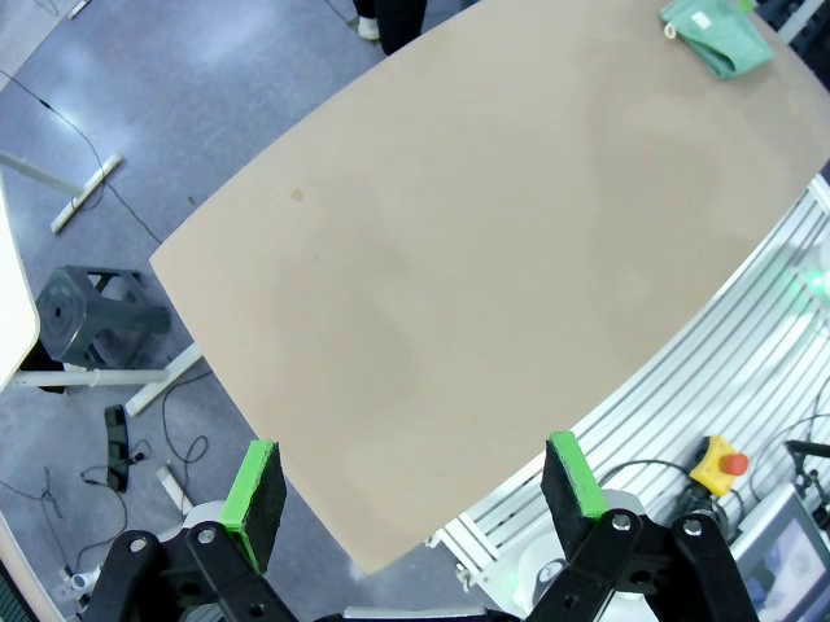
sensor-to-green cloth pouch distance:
0.589 m.
